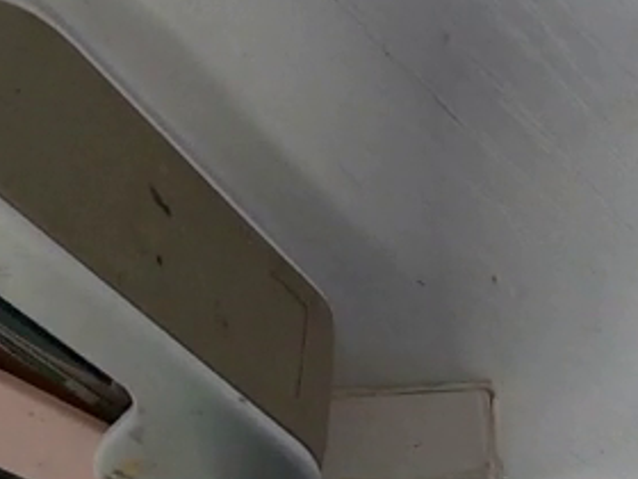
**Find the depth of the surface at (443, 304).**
Approx. 11.7 cm

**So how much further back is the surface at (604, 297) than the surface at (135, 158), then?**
Approx. 2.1 cm

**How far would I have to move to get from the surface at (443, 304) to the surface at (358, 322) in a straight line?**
Approx. 1.2 cm

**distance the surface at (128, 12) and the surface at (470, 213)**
Approx. 4.3 cm

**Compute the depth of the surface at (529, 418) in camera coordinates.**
Approx. 13.2 cm

